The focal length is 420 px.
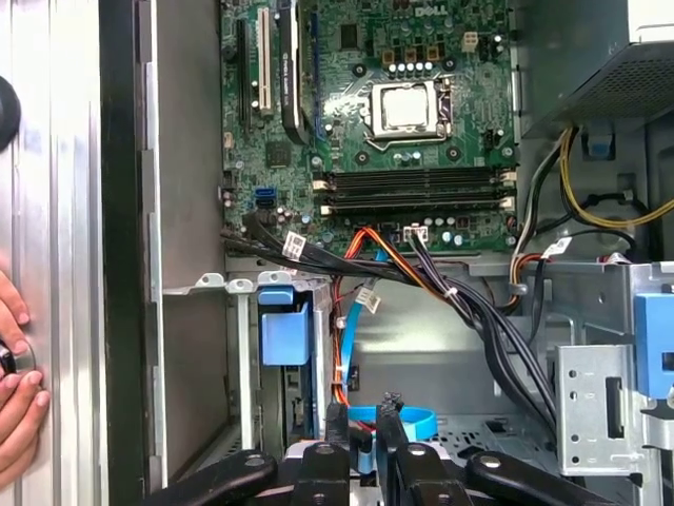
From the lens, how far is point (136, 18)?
0.675 feet

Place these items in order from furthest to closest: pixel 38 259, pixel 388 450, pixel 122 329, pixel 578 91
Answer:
pixel 38 259 > pixel 578 91 > pixel 122 329 > pixel 388 450

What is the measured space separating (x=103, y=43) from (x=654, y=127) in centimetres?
39.3

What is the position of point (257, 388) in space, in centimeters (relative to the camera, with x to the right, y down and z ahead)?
(-4.2, 6.8, 21.6)

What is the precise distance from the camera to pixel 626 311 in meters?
0.197

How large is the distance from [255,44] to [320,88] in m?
0.070

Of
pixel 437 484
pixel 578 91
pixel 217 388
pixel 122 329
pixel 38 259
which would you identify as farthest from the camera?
pixel 38 259

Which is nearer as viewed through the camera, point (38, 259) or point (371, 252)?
point (371, 252)

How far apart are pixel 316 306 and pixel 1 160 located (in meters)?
0.373

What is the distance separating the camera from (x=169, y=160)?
0.886ft

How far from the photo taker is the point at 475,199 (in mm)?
338

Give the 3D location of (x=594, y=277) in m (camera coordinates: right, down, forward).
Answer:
(0.139, 0.011, 0.224)

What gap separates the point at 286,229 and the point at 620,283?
239 mm

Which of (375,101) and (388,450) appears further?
(375,101)

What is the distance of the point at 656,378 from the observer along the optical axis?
18.2 cm

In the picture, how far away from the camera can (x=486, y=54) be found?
1.105 ft

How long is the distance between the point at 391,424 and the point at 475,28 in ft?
1.106

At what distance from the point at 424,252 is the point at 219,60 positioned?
247 mm

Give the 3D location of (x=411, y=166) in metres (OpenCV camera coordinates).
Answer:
(0.061, -0.076, 0.346)

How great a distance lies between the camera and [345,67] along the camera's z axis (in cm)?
35.3

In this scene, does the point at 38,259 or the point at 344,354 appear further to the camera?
the point at 38,259

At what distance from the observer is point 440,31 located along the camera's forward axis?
0.346 m

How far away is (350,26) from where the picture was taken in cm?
35.2
